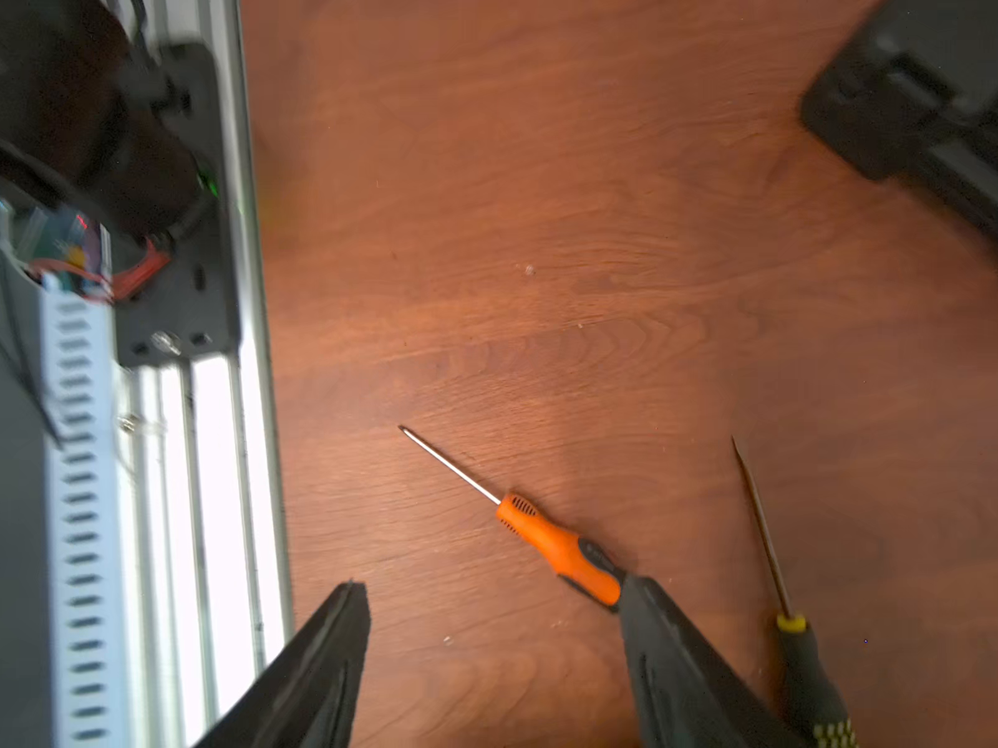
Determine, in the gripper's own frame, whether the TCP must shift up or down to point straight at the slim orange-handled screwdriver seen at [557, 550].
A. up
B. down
B. down
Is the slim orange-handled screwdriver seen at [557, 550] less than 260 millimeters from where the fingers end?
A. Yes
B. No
A. Yes
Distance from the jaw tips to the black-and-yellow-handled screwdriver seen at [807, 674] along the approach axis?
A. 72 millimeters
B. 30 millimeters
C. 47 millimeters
A. 72 millimeters
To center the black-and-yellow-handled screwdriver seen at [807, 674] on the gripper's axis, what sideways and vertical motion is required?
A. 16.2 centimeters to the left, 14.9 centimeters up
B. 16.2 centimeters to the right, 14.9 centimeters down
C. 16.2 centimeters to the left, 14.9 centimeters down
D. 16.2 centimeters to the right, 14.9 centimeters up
B. 16.2 centimeters to the right, 14.9 centimeters down
